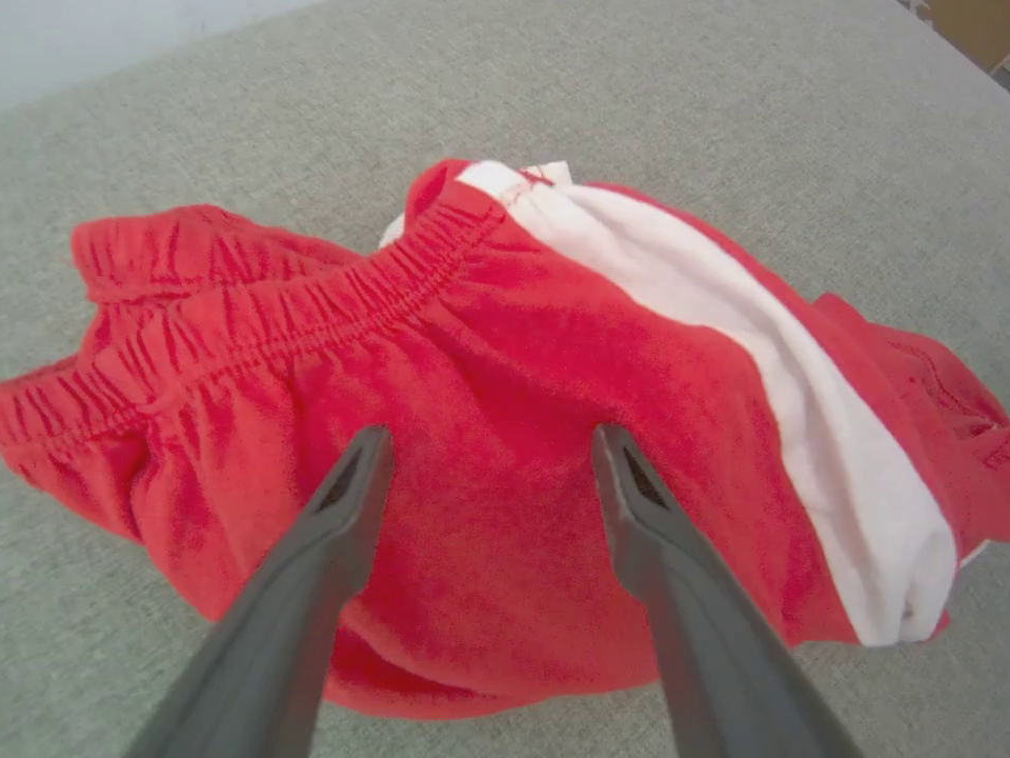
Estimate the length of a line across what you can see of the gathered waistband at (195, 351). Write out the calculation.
Physical size ≈ 12.7 cm
Endpoints: (2, 447), (496, 203)
Size in pixels = √((496 − 2)² + (447 − 203)²) = 551 px
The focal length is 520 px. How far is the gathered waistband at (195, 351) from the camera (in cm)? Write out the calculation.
Distance from the camera = focal length × physical size ÷ size in pixels = 520 × 12.7 ÷ 551 = 12.0 cm
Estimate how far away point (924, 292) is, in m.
0.228
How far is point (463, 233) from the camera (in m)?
0.127
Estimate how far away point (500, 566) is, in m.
0.119
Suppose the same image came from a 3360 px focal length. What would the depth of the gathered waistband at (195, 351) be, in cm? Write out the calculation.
Distance from the camera = focal length × physical size ÷ size in pixels = 3360 × 12.7 ÷ 551 = 77.4 cm
